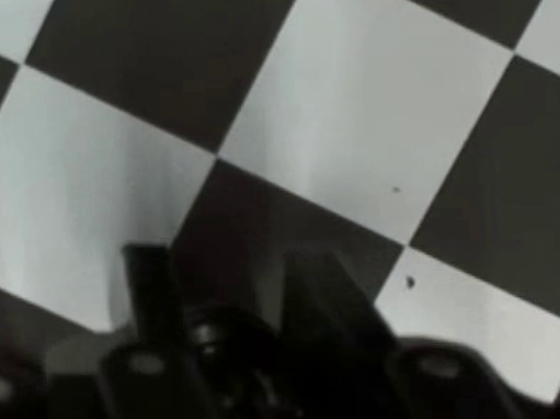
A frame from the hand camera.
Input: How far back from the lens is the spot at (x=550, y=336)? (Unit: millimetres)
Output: around 213 millimetres
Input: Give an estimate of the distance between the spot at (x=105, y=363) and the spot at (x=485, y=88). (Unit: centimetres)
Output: around 10.3 centimetres
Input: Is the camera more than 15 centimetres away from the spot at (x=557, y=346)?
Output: yes
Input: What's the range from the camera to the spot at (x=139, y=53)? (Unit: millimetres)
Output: around 186 millimetres
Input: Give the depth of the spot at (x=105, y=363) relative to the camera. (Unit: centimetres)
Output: around 12.6 centimetres
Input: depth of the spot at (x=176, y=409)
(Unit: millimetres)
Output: around 117 millimetres
